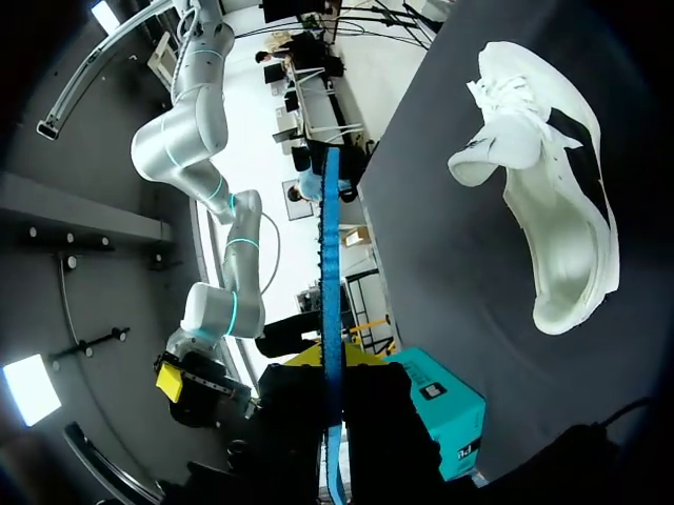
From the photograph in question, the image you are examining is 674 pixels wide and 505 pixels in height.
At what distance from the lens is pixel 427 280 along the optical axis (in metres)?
0.550

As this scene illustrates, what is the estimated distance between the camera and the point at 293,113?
3.043 metres

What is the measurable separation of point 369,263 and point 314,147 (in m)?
1.991

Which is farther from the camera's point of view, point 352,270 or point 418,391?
point 352,270

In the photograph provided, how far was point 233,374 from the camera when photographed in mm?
2682

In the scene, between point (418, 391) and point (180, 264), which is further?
point (180, 264)

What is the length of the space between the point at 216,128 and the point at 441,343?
2.294 feet

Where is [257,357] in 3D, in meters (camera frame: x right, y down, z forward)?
(-1.246, 1.592, 3.168)

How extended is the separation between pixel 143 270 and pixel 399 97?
357.9 centimetres

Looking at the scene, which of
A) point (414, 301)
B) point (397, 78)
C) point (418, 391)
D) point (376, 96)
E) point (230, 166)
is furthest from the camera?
point (230, 166)

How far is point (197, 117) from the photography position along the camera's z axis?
0.822 ft

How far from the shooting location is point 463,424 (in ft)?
1.026

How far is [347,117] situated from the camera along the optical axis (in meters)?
3.138

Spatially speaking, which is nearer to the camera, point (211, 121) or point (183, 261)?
point (211, 121)

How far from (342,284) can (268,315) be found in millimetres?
1260

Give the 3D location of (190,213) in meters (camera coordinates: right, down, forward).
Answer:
(-2.094, -0.650, 2.676)

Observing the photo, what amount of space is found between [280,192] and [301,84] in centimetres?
222.5

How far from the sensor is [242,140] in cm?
316.2

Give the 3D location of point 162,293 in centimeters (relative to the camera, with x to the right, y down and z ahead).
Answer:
(-248.3, 50.4, 247.0)

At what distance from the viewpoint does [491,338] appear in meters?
0.314

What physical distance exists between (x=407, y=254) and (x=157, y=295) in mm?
3224

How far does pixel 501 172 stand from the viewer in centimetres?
22.5

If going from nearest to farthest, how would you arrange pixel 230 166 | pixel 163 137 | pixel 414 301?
1. pixel 163 137
2. pixel 414 301
3. pixel 230 166
